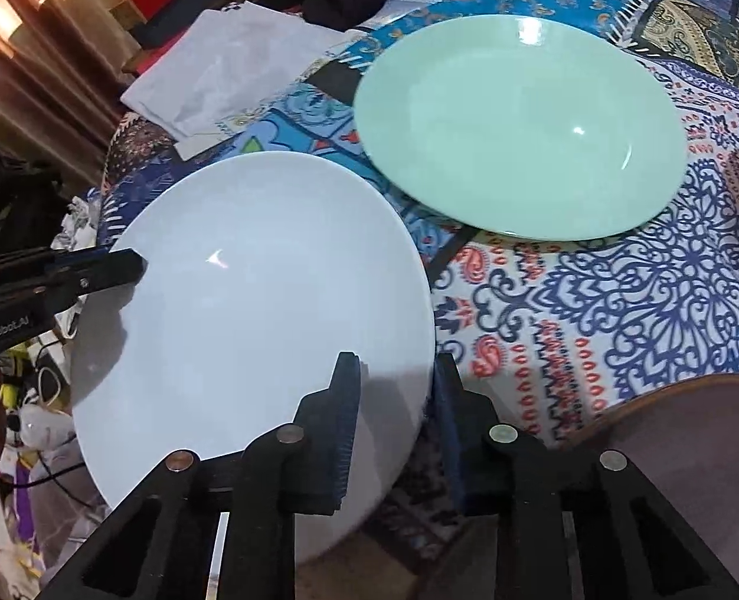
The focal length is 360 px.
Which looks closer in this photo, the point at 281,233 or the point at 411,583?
the point at 411,583

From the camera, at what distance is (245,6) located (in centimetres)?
46.0

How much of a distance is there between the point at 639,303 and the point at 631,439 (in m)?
0.055

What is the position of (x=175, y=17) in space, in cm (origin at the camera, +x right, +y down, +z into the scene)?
(-46.3, -63.3, 55.7)

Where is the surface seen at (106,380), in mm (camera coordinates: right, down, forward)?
(-129, 41, 142)

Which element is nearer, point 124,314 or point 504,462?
point 504,462

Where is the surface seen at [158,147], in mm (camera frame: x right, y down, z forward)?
(-309, -213, 431)

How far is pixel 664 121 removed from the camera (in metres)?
0.127

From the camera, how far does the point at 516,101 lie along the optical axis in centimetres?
16.5

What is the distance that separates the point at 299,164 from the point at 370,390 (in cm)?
9.5

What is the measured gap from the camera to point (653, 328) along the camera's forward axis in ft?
0.332

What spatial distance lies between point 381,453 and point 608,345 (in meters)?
0.086

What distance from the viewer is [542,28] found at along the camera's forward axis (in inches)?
6.67

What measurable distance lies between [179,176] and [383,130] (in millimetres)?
156

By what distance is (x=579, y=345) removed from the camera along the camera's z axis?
0.113 metres

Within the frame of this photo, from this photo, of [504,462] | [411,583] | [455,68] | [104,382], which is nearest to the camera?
[504,462]

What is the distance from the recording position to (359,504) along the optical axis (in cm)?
9.8

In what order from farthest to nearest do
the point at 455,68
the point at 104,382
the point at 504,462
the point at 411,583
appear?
1. the point at 455,68
2. the point at 104,382
3. the point at 411,583
4. the point at 504,462

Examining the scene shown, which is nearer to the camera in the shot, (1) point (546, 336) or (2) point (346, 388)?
(2) point (346, 388)

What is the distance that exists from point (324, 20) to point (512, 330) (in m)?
0.472

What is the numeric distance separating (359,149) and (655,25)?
262 mm

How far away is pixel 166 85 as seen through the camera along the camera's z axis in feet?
1.562

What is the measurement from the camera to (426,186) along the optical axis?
0.483ft
